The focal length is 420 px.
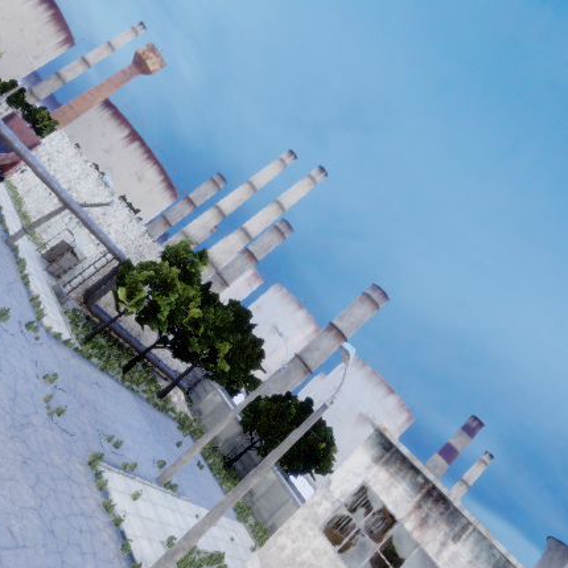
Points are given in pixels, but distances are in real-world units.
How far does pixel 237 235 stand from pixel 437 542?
145ft

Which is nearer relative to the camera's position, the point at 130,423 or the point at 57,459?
the point at 57,459

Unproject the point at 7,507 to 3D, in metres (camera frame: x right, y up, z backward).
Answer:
(-7.55, -5.96, -11.83)

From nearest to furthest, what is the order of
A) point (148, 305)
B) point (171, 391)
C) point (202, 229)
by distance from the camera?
point (148, 305) → point (171, 391) → point (202, 229)

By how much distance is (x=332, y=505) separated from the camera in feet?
61.0

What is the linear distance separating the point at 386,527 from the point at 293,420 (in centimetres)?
1063

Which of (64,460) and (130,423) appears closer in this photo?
(64,460)

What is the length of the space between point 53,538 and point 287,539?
919 centimetres

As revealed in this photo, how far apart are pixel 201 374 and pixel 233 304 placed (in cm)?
1599

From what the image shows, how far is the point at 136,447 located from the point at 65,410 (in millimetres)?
6895

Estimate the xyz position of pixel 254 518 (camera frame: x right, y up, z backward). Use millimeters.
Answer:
(-2625, -18661, -36937)

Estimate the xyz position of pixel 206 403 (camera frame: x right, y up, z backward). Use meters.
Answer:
(-7.95, -11.62, -43.79)

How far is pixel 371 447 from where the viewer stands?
1933cm

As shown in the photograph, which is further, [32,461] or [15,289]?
[15,289]

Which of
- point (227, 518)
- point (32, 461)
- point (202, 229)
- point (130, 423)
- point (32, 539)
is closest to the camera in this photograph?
point (32, 539)

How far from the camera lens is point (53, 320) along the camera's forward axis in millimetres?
25564

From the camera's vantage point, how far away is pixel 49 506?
1354cm

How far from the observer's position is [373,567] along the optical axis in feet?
108

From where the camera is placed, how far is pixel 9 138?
2129 centimetres

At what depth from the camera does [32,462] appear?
1418cm

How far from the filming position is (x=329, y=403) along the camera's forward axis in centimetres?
1622

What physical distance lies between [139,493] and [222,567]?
6960 millimetres

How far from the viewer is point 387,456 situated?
19.0 m
